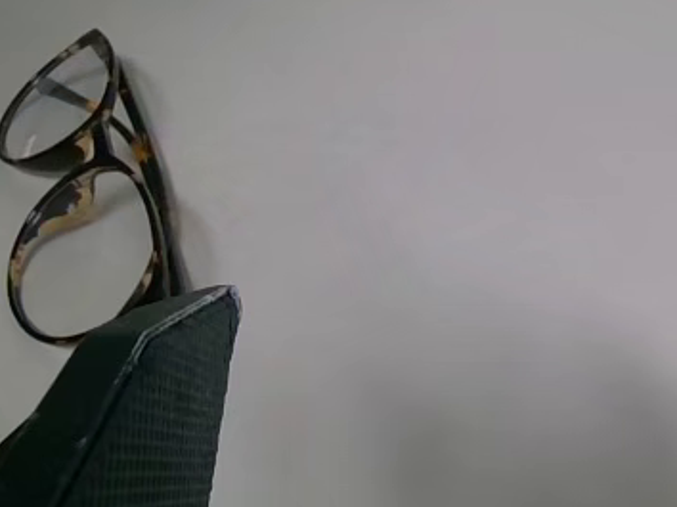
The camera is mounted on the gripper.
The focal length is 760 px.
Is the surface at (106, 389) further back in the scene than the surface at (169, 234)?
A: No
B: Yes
A
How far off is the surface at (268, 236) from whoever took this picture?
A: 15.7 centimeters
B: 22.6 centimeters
B
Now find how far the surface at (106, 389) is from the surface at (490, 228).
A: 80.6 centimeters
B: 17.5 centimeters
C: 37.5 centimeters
B
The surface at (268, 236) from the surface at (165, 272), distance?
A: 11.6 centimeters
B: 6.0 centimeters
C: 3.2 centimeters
C
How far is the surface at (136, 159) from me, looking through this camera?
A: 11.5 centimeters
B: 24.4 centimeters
B
